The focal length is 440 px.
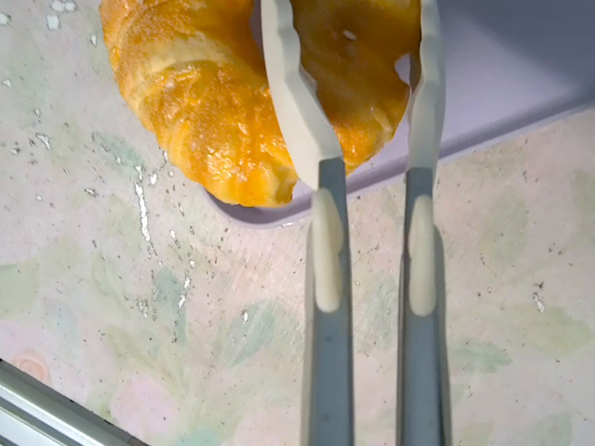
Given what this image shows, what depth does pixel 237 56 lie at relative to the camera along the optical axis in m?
0.154

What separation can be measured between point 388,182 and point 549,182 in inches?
3.33

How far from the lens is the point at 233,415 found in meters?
0.299

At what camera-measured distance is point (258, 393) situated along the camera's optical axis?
290 millimetres

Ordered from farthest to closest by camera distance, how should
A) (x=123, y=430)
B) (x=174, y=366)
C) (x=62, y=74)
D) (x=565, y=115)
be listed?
(x=123, y=430)
(x=174, y=366)
(x=62, y=74)
(x=565, y=115)

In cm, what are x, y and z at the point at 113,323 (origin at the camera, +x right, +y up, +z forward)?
(-11.6, -6.2, 30.7)

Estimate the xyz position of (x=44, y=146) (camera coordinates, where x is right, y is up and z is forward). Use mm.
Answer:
(-145, 42, 290)

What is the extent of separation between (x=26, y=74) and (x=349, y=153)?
22.3cm

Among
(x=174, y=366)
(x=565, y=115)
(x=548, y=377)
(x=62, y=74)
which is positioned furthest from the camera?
(x=174, y=366)

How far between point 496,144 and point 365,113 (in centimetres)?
11.0

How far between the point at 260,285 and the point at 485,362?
141 millimetres

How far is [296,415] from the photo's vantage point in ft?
0.939

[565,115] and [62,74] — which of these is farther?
[62,74]

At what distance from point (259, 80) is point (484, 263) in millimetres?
156

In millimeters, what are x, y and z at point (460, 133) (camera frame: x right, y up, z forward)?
(86, 43, 220)

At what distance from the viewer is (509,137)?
8.02 inches

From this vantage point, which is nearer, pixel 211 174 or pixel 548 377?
pixel 211 174

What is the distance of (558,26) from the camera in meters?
0.197

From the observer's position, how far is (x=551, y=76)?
0.202 metres

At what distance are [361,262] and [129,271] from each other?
0.146 metres

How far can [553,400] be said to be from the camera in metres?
0.238

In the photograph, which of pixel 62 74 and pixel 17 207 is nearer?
pixel 62 74

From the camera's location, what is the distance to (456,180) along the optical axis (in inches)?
8.96
